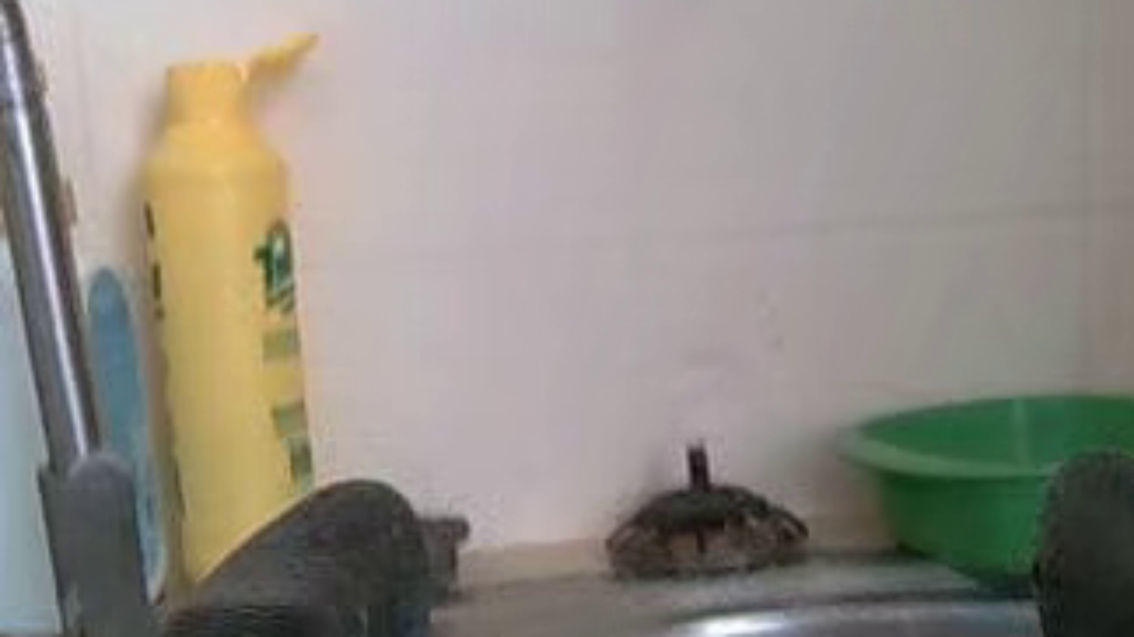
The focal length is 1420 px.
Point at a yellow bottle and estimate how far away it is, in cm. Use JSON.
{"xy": [215, 183], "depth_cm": 46.4}
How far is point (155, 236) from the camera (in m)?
0.46
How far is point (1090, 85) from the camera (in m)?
0.55
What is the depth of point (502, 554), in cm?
53.1
